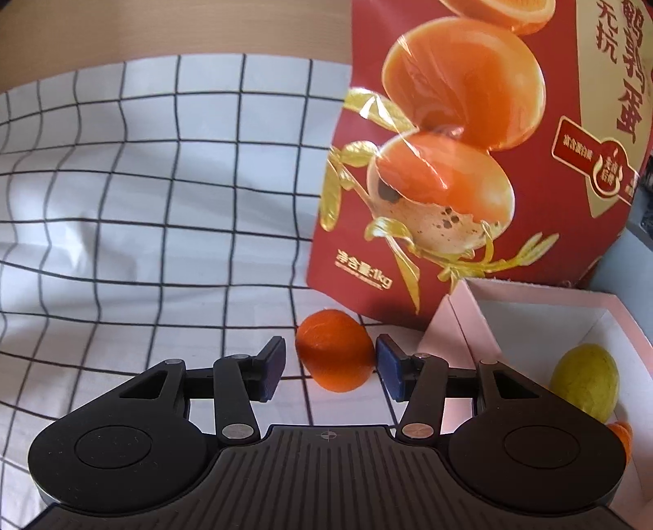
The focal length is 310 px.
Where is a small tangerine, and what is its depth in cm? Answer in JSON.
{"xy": [335, 350], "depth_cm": 13.3}
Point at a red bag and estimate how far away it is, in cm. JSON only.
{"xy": [469, 143], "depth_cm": 13.6}
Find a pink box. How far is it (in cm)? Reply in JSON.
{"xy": [457, 322], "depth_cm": 15.3}
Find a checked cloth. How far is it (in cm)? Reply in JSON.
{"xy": [123, 204], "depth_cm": 16.5}
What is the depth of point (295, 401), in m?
0.16
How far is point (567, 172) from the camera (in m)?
0.13
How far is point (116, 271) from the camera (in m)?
0.16
